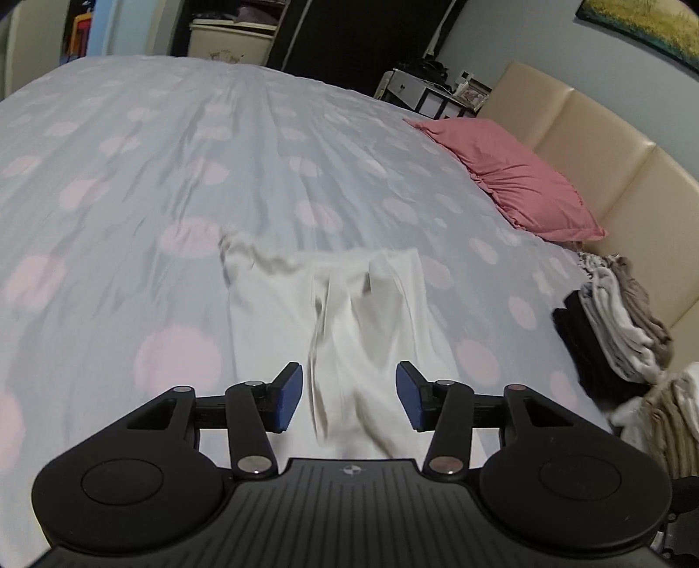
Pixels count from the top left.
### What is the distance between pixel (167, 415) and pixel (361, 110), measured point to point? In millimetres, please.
1107 millimeters

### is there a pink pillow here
Yes

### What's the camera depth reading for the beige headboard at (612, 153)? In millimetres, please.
837 millimeters

